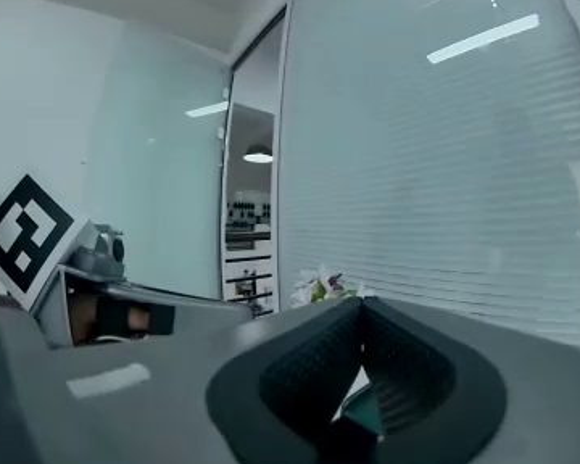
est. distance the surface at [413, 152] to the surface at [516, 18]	0.429 m.
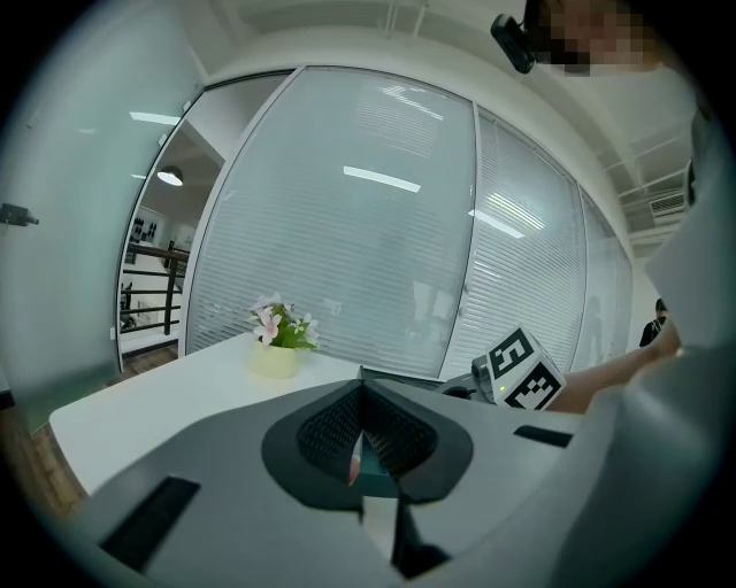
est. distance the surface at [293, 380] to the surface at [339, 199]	0.639 m.
